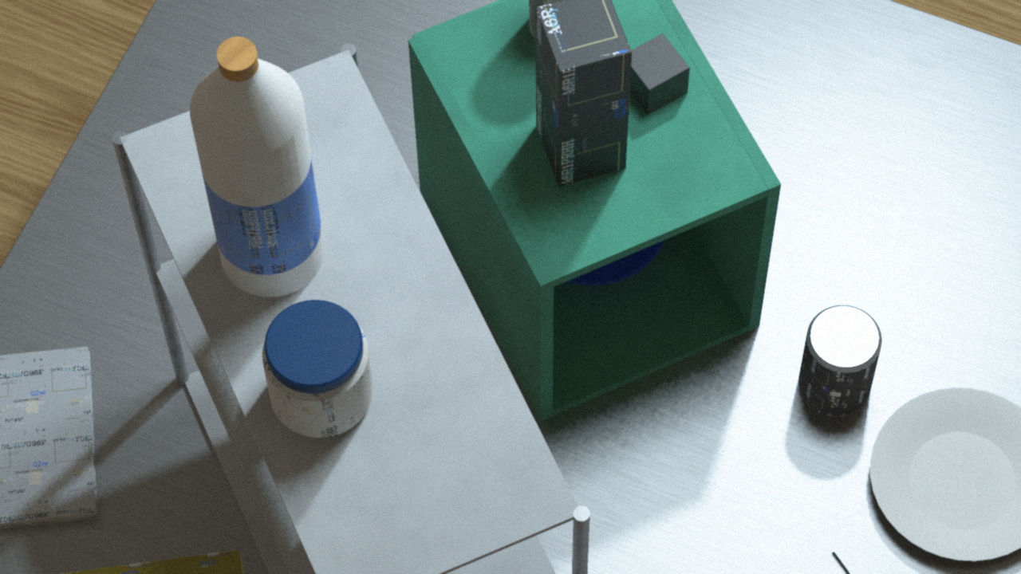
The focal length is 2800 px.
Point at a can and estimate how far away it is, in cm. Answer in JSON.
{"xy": [839, 359], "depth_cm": 272.6}
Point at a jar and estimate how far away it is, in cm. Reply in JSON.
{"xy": [317, 368], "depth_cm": 220.7}
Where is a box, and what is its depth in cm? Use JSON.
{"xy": [582, 88], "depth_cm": 246.2}
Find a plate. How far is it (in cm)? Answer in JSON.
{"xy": [952, 473], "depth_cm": 278.4}
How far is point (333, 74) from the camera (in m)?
2.445
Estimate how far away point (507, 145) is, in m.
2.627
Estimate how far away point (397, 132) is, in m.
2.977
